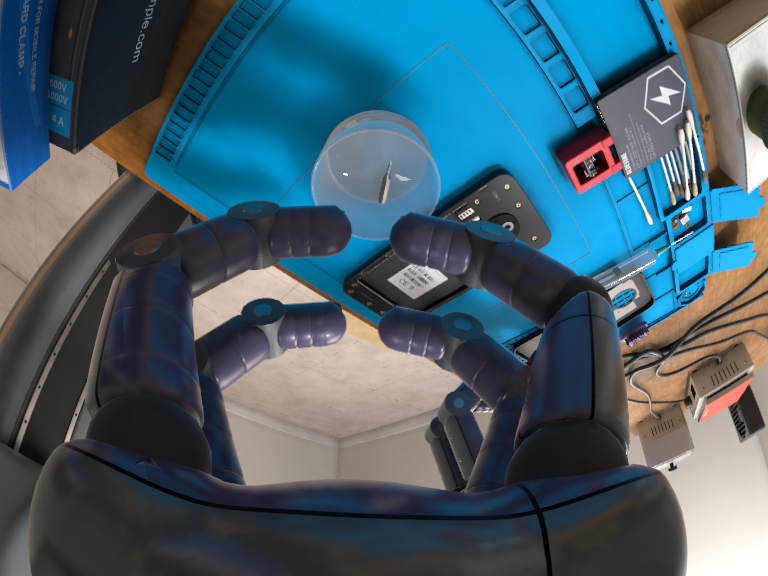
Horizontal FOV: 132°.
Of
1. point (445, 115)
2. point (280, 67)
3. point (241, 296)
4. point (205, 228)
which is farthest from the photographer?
point (241, 296)

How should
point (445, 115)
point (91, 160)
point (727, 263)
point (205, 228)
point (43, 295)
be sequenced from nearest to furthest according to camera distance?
point (205, 228)
point (445, 115)
point (727, 263)
point (43, 295)
point (91, 160)

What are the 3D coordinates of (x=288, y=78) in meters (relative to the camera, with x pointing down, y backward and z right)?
(-0.106, -0.141, -0.048)

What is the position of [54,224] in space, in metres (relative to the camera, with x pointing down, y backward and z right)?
(-0.314, -1.048, -1.627)

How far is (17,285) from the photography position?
1.29 metres

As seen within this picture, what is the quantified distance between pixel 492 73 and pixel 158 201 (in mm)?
739

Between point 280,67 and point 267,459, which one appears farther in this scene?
point 267,459

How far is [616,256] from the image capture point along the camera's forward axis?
224mm

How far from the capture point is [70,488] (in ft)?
0.07

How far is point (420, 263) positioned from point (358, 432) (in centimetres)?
289.5

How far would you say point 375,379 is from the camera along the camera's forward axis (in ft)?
6.39

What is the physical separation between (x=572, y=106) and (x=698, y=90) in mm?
106

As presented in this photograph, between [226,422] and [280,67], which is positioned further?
[280,67]

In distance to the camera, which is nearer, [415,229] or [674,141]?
[415,229]

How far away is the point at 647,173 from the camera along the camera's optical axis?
16.3cm

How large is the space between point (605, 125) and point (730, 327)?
0.48 metres

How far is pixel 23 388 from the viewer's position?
0.26 m

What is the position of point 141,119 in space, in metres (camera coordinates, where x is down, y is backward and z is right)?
(-0.104, -0.149, -0.150)

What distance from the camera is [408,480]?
211.0 centimetres

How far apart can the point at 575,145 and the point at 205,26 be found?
21.1 centimetres

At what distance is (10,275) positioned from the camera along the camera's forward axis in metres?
1.26

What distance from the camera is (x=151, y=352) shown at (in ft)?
0.16

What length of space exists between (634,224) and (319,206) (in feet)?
0.75
